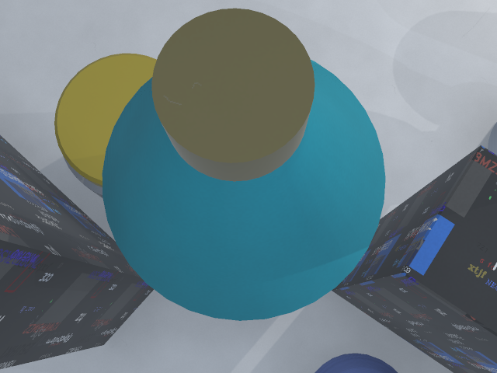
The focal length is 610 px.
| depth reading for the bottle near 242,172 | 4.6 inches |
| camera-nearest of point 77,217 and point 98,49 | point 77,217 |
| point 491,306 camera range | 8.1 inches |
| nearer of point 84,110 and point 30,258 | point 30,258 |
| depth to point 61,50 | 17.6 inches |
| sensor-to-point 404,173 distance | 16.7 inches |
